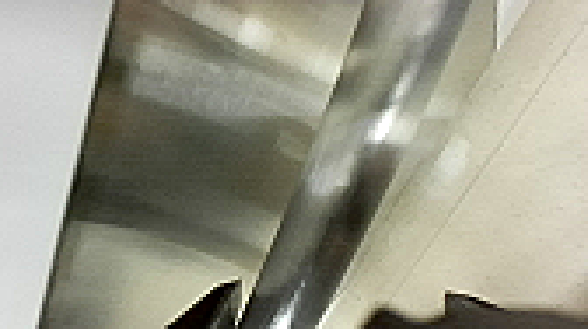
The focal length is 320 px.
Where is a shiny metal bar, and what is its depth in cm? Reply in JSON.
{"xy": [407, 29], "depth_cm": 11.8}
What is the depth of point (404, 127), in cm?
12.8
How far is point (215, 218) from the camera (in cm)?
25.1
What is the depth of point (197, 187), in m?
0.221
